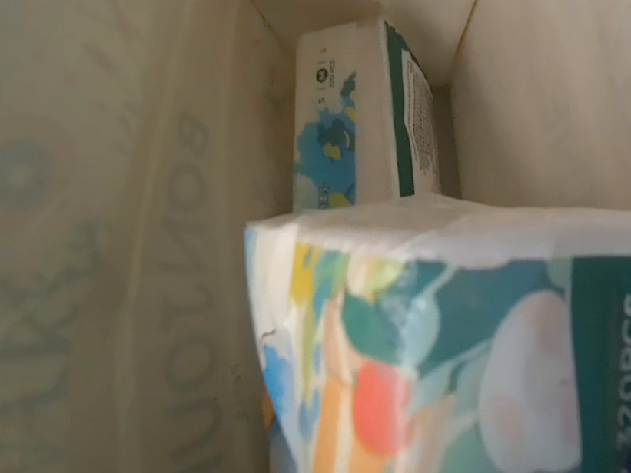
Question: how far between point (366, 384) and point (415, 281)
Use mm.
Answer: Roughly 14 millimetres.

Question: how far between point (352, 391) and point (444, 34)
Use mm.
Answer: Roughly 221 millimetres.

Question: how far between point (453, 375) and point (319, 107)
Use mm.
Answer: Roughly 178 millimetres.

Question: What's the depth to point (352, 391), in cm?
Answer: It's roughly 6.4 centimetres from the lens.

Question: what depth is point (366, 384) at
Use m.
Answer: Its depth is about 0.062 metres.

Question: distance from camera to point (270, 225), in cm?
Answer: 8.0 centimetres from the camera.

